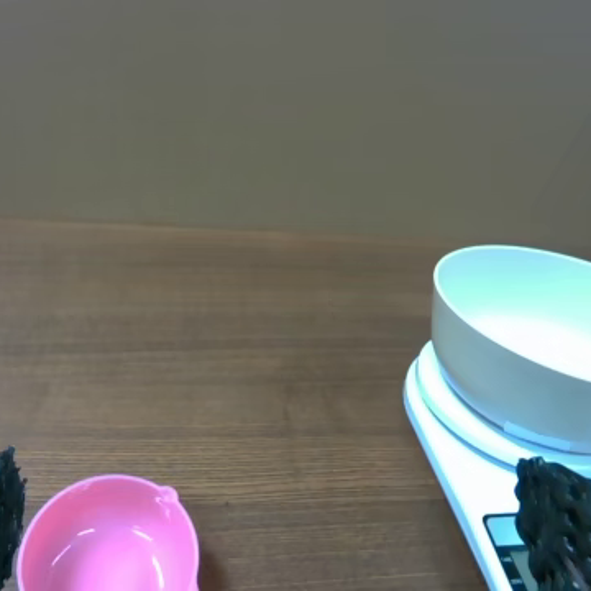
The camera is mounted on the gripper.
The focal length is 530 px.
From the fingertips, the distance to the bowl @ x=581, y=358 comes to 35.4 centimeters.
In camera coordinates, the pink scoop @ x=110, y=536 has a depth of 25.4 centimeters.
Seen from the wrist camera, the pink scoop @ x=110, y=536 sits off the gripper axis vertically, at 14.2 centimeters down.
In the left-right direction, the white scale @ x=475, y=452 is displaced from the claw by 11.6 centimeters to the right.
Taken left-right from the claw, the pink scoop @ x=110, y=536 is located 8.1 centimeters to the left.
